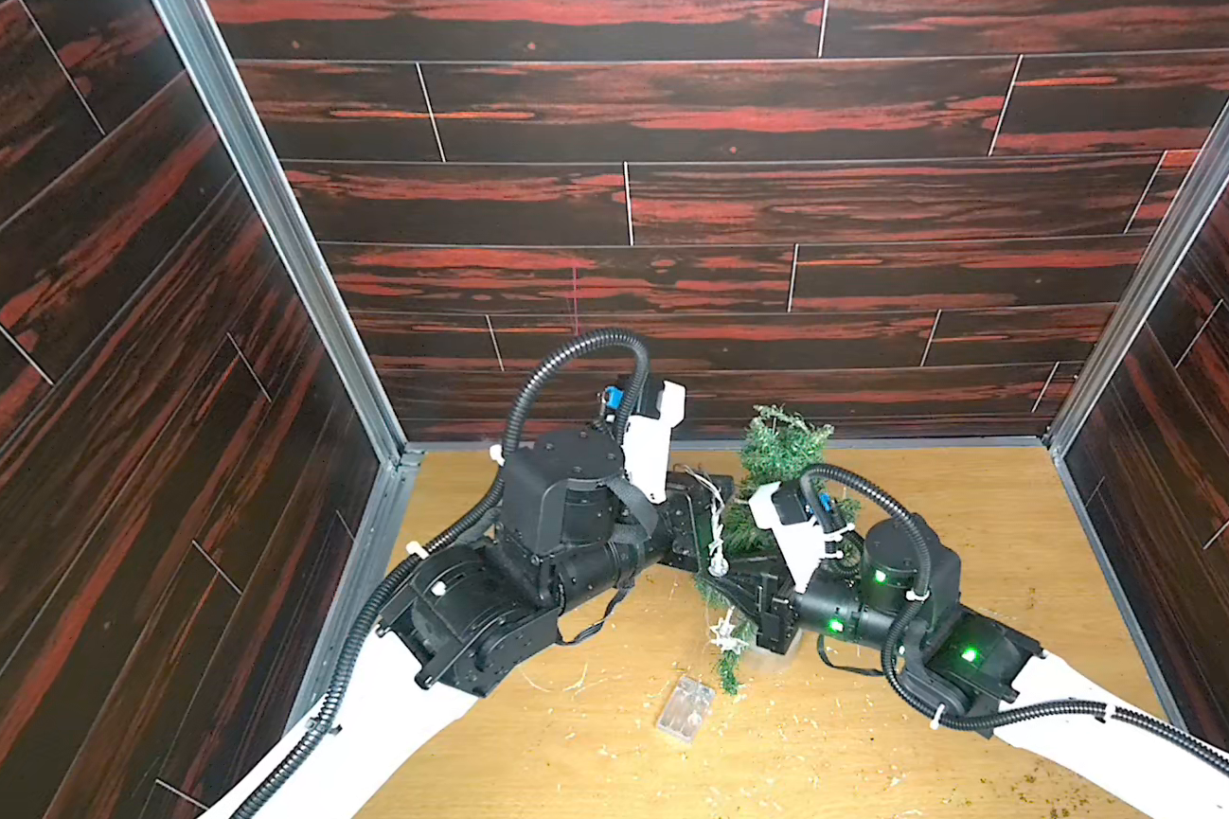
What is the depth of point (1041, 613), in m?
1.02
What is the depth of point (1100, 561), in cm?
111.8
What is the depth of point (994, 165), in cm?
86.7
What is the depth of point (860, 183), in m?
0.89
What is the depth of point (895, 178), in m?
0.88
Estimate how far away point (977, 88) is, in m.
0.80
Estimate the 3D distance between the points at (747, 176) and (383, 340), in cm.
60.3
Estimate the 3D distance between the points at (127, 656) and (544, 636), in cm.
53.3
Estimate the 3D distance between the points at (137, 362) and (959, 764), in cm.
102.4
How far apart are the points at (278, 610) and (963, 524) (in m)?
1.02
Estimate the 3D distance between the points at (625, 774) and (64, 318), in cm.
73.1
